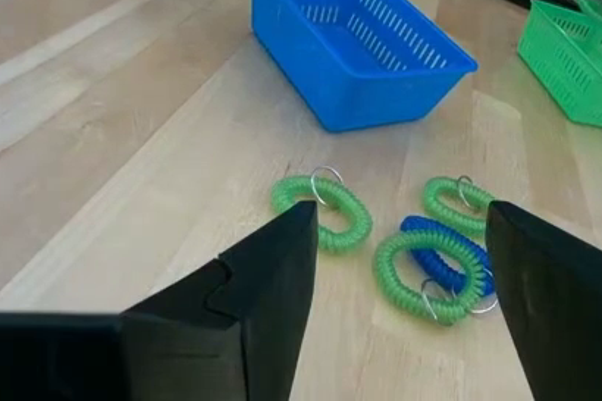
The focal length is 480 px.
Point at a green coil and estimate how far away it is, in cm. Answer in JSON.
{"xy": [451, 310], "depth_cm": 24.1}
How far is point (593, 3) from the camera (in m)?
0.596
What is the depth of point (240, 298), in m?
0.064
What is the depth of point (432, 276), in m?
0.260
